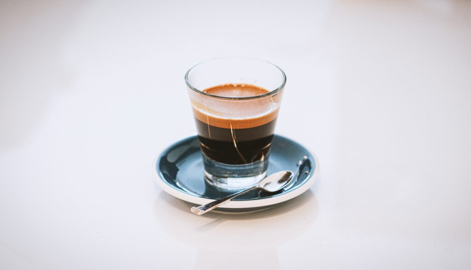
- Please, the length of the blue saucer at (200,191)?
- Taking its longest dimension, the blue saucer at (200,191) measures about 11.7 centimetres.
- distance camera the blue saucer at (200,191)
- The distance between the lens and the blue saucer at (200,191) is 51.2 centimetres.
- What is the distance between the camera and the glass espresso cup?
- The distance from the camera to the glass espresso cup comes out to 49.6 centimetres.
